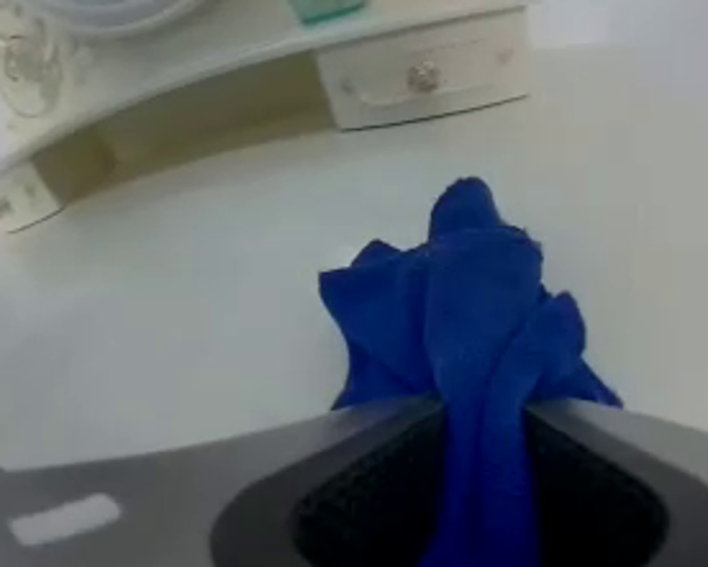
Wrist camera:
**Depth reading at the point at 255,209, in centimeters? Digits only.**
28.3

**Depth reading at the cloth at pixel 455,291, in centimeters? Digits only.**
11.5

**Depth reading at the point at 506,275, in centimeters? Digits only.**
11.3

**Depth reading at the point at 601,119, in centimeters? Digits only.**
21.8

**Depth reading at the point at 383,3, in centimeters? Digits only.**
28.6

**Depth reading at the point at 465,501, in centimeters? Digits only.**
10.1

**How far off is the point at 280,32 from whoever took this picture, in centimeters? Digits only.**
32.0

